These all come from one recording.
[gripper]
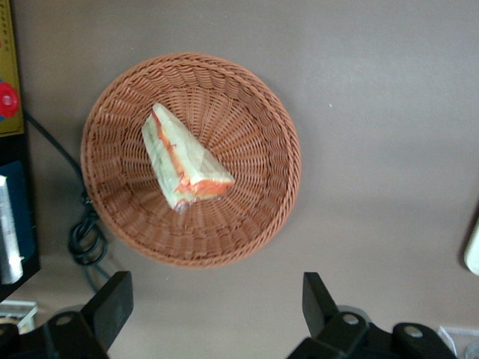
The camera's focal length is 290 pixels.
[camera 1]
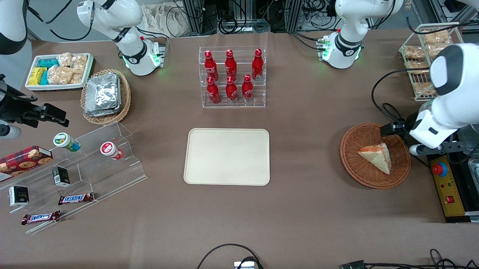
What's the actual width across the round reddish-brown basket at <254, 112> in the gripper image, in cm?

about 29.1 cm

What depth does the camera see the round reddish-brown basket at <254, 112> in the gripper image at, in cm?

about 39.5 cm

